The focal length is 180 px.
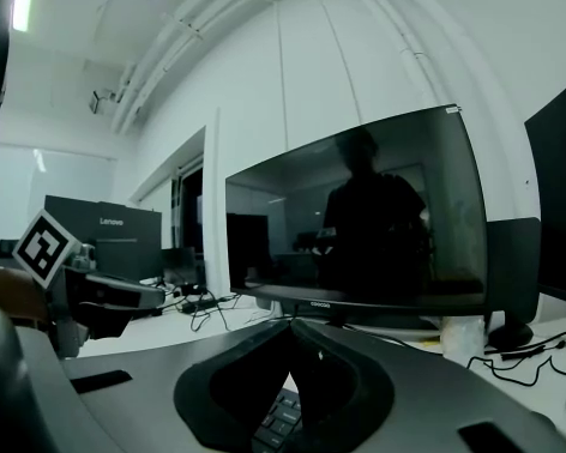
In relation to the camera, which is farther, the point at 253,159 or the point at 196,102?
the point at 196,102

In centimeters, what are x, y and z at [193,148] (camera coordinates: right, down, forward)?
(-68.6, -60.5, 126.9)

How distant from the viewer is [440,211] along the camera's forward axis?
9.26 inches

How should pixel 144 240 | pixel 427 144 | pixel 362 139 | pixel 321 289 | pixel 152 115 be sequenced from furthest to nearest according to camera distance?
1. pixel 152 115
2. pixel 144 240
3. pixel 321 289
4. pixel 362 139
5. pixel 427 144

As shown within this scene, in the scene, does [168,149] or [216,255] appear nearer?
[216,255]

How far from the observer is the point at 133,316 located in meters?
0.509

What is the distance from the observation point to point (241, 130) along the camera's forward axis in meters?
0.878

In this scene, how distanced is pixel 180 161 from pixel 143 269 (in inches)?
42.57

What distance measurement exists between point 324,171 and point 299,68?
0.709m

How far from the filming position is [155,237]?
788mm

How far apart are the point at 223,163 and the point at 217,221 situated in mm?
314

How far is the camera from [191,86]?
131.0cm

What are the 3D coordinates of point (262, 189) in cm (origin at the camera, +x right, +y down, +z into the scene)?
(-5.5, -9.5, 46.8)

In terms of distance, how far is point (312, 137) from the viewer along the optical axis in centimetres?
65.2

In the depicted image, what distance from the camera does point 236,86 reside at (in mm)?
935

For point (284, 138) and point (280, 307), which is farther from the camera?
point (284, 138)

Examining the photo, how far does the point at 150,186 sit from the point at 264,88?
6.020 ft

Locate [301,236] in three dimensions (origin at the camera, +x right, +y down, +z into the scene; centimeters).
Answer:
(4.1, 2.2, 39.3)

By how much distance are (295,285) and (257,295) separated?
0.133 meters

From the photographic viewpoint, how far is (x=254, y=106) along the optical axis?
83.5 centimetres

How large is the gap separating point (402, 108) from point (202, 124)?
1.141m

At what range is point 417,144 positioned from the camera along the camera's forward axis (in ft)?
0.838

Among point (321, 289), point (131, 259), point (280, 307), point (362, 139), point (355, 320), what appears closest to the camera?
point (362, 139)
